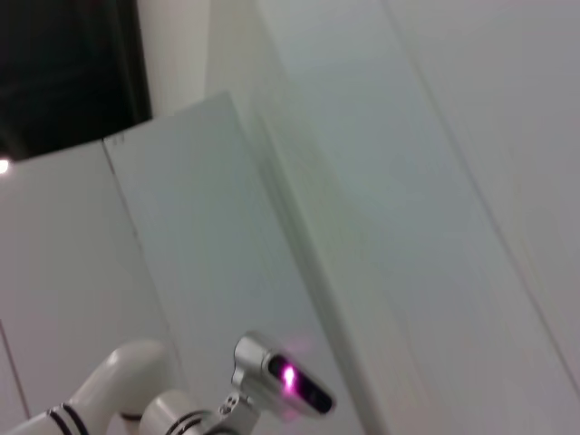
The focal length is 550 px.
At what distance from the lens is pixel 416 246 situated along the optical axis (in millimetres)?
728

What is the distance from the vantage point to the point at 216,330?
4.058 feet

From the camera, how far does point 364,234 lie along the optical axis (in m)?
0.879

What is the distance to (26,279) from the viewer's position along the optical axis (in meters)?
1.246

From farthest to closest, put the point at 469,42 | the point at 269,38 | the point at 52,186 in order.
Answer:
the point at 52,186 → the point at 269,38 → the point at 469,42

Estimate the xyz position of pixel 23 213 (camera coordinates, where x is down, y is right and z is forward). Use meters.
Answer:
(-0.013, -0.633, 1.285)

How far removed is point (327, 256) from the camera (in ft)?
3.568

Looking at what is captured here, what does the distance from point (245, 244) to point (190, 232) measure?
0.132 meters

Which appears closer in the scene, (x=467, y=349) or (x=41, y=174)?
(x=467, y=349)

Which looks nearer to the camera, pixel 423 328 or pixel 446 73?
pixel 446 73

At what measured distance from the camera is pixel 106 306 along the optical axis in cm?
124.6

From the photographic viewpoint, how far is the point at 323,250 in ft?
3.617

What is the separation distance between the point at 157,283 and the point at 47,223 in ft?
0.959

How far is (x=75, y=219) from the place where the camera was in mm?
1289

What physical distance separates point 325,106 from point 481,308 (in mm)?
400

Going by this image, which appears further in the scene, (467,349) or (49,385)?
(49,385)

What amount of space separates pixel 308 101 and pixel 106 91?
3.079m

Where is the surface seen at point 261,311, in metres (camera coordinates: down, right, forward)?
(0.208, -0.078, 1.236)

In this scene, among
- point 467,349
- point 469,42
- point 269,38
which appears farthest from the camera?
point 269,38

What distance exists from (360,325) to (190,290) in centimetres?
42.4

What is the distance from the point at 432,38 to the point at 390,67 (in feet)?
0.312

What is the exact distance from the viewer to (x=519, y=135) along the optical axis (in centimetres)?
48.7

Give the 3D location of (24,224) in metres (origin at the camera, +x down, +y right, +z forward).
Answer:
(0.012, -0.627, 1.277)
